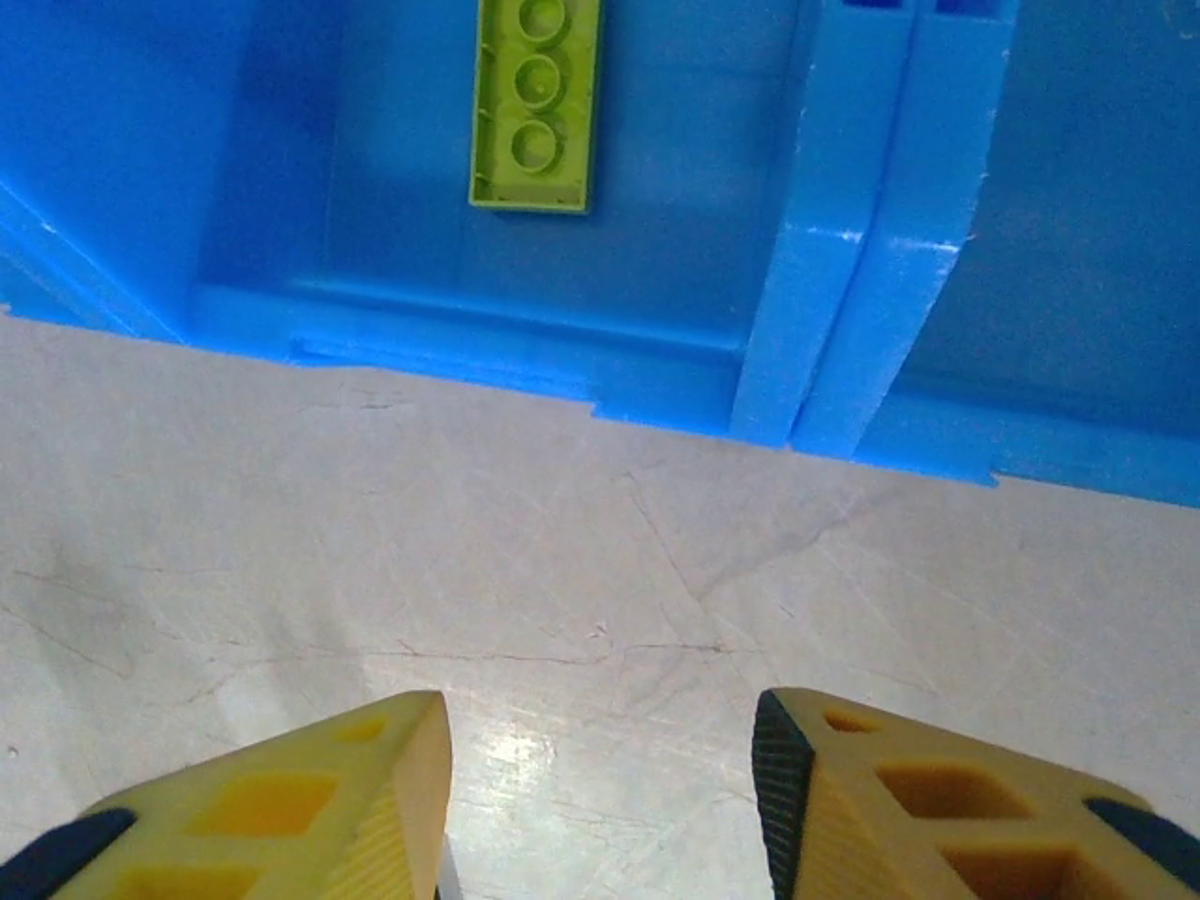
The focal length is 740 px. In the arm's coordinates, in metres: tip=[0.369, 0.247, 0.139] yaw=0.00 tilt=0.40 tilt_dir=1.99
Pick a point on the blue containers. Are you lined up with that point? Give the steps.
Blue containers: at (882, 225)
Spot straight below the gripper: (674, 533)
Gap right in the picture ≈ 0.034 m
Gap up in the picture ≈ 0.062 m
Picture right, in the arm's axes = (cos(yaw), sin(yaw)) = (cos(0.00), sin(0.00)) = (1.000, 0.000)
Picture up, in the arm's axes = (-sin(yaw), cos(yaw)) = (0.000, 1.000)
Move = gap right × picture right + gap up × picture up = 0.034 × (1.000, 0.000) + 0.062 × (0.000, 1.000) = (0.034, 0.062) m
Goal = tip + move = (0.369, 0.247) + (0.034, 0.062) = (0.403, 0.309) m
Distance to move = √(0.034² + 0.062²) = 0.071 m
Lined up (within 0.02 m)? 0.071 ≥ 0.02, so no
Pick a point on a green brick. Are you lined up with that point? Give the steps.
Green brick: at (539, 104)
Spot straight below the gripper: (674, 533)
Gap right in the picture ≈ -0.033 m
Gap up in the picture ≈ 0.115 m
Picture right, in the arm's axes = (cos(yaw), sin(yaw)) = (cos(0.00), sin(0.00)) = (1.000, 0.000)
Picture up, in the arm's axes = (-sin(yaw), cos(yaw)) = (0.000, 1.000)
Move = gap right × picture right + gap up × picture up = -0.033 × (1.000, 0.000) + 0.115 × (0.000, 1.000) = (-0.033, 0.115) m
Goal = tip + move = (0.369, 0.247) + (-0.033, 0.115) = (0.336, 0.362) m
Distance to move = √((-0.033)² + 0.115²) = 0.120 m
Lined up (within 0.02 m)? 0.120 ≥ 0.02, so no
